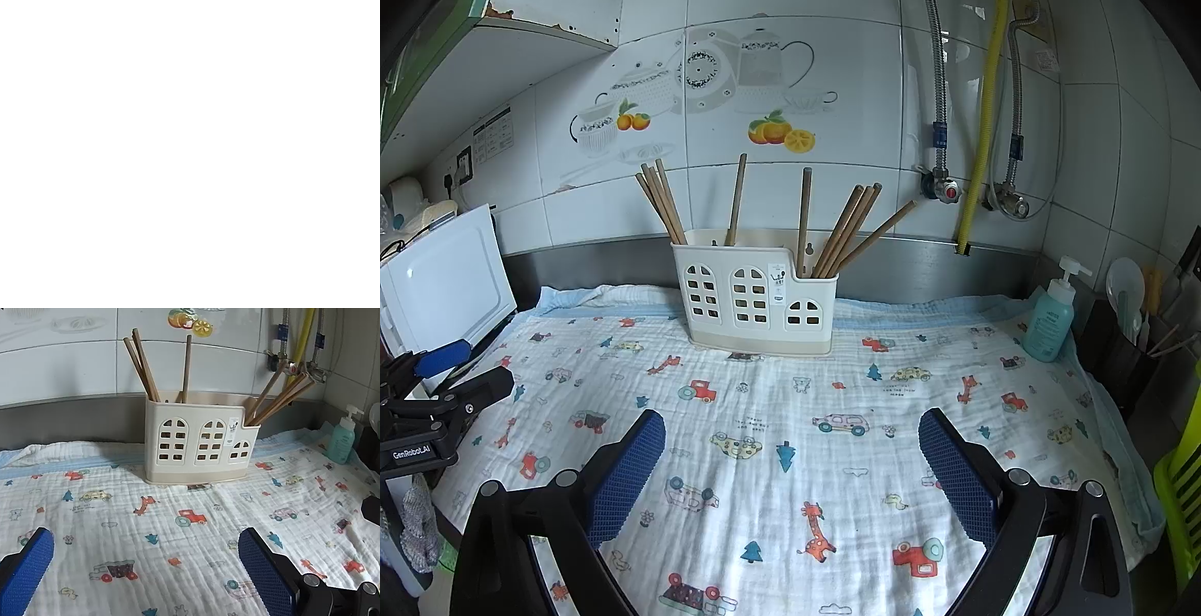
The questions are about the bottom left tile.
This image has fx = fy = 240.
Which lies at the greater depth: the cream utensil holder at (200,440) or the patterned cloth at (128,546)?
the cream utensil holder

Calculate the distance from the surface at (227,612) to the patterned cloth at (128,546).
14.5 centimeters

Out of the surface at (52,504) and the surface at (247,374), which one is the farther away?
the surface at (247,374)

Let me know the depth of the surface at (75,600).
19.7 centimeters

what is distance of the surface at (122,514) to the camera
32.0 centimeters

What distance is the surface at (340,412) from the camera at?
63.5 centimeters

